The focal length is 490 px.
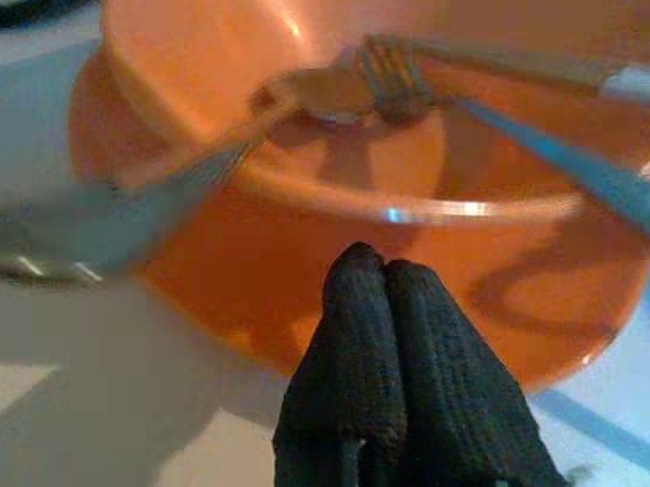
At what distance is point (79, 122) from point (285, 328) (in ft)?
0.249

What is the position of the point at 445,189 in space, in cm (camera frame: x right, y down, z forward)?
(4.1, -1.8, 16.2)

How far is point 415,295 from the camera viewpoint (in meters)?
0.075

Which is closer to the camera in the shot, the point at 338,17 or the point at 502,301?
the point at 502,301

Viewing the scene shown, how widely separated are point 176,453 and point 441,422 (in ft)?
0.309

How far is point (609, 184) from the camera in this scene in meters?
0.094

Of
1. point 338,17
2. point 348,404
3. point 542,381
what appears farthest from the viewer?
point 338,17

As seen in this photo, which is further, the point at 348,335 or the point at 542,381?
the point at 542,381

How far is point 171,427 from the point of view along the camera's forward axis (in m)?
0.130

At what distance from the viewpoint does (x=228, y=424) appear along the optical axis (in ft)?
0.429

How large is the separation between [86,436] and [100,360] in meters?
0.021

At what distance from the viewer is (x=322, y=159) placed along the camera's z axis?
0.549 ft

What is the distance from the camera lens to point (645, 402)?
5.52 inches

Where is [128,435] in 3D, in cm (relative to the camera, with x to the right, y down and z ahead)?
(-5.3, 5.2, 12.9)

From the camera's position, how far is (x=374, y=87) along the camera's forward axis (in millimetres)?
177

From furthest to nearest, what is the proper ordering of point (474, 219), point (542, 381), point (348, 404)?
point (542, 381)
point (474, 219)
point (348, 404)

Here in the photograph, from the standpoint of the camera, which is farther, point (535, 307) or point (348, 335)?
point (535, 307)

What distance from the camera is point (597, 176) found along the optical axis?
0.313ft

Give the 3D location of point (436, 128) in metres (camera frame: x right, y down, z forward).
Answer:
(0.041, -0.042, 0.173)

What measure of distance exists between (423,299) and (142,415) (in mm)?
96

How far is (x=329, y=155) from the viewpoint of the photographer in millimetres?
169
